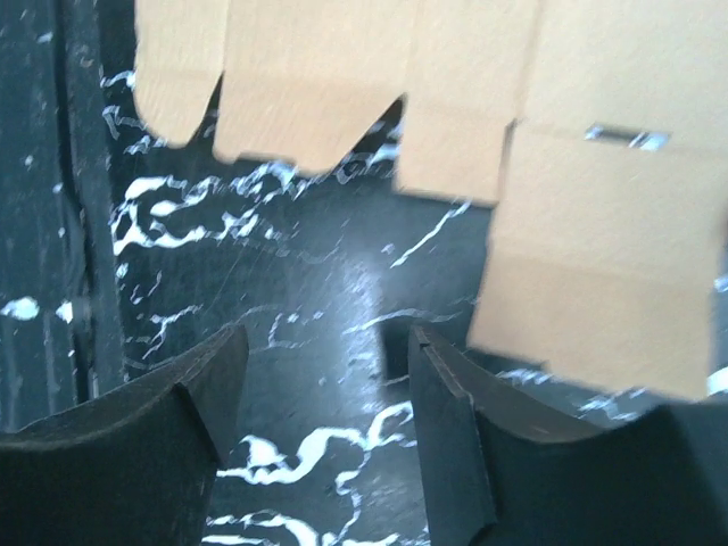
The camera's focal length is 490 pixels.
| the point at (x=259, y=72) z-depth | 254 mm |
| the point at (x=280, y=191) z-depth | 248 mm |
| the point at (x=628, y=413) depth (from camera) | 202 mm |
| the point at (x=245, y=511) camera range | 244 mm |
